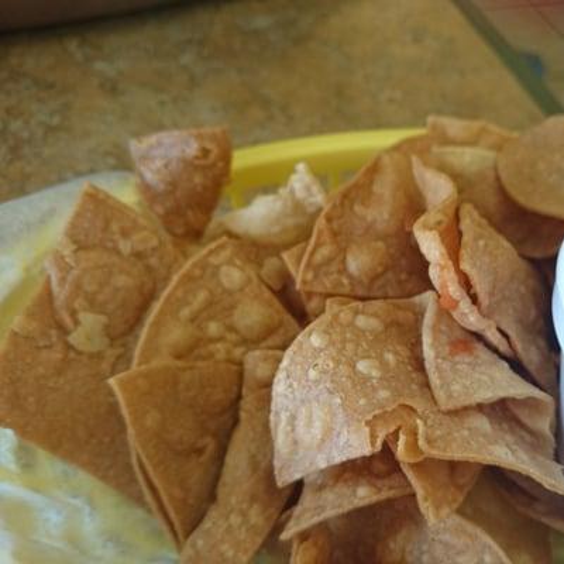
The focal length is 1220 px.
(1) depth of the browned tortilla chip located at (392, 396)
In cm, please. Answer in JSON.
Solution: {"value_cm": 28.2}
